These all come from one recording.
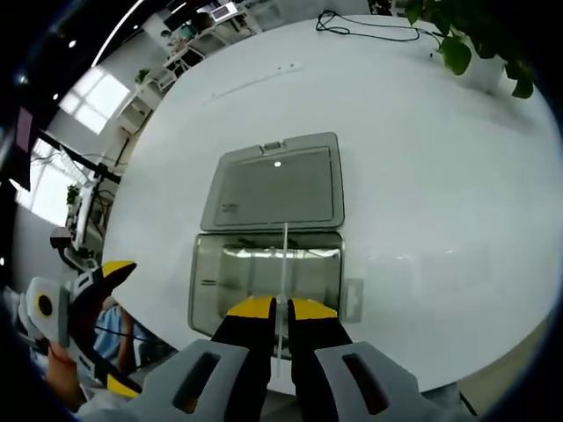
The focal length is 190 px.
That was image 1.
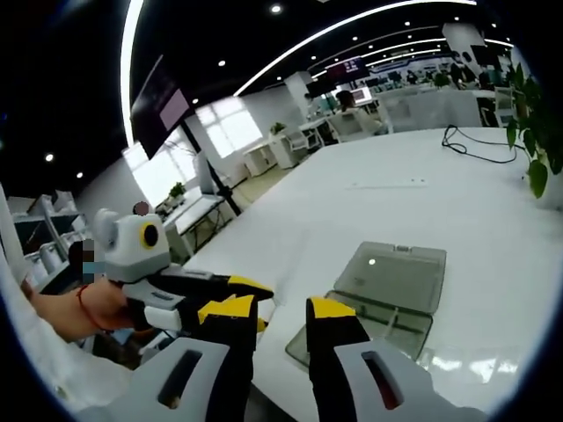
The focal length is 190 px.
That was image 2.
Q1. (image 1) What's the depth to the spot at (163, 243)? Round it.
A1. 29 cm from the camera.

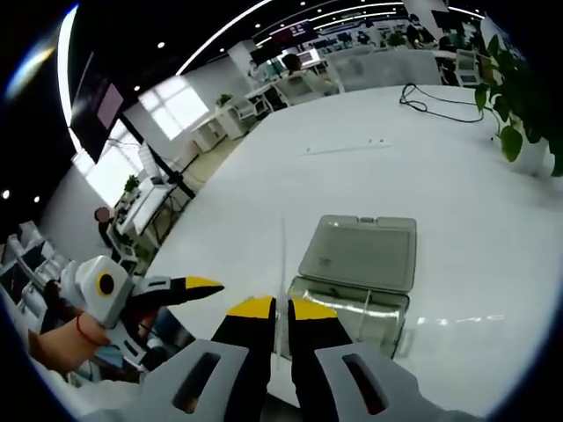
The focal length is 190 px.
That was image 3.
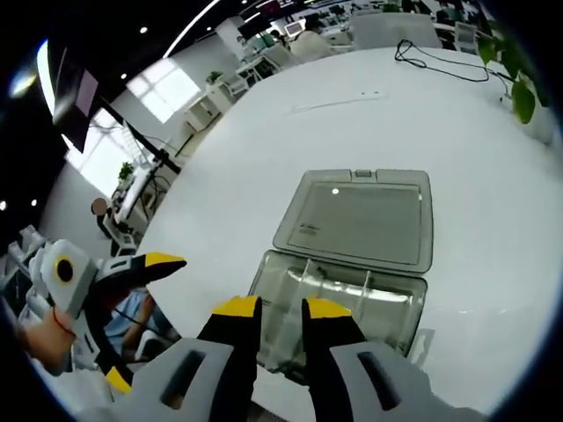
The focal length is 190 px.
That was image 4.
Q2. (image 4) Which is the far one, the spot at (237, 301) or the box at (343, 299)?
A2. That's the box at (343, 299).

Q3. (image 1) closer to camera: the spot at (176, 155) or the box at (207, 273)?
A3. The box at (207, 273) is closer to the camera.

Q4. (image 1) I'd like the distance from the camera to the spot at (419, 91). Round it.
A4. 20 cm.

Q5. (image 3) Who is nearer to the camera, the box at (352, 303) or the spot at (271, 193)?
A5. The box at (352, 303) is in front.

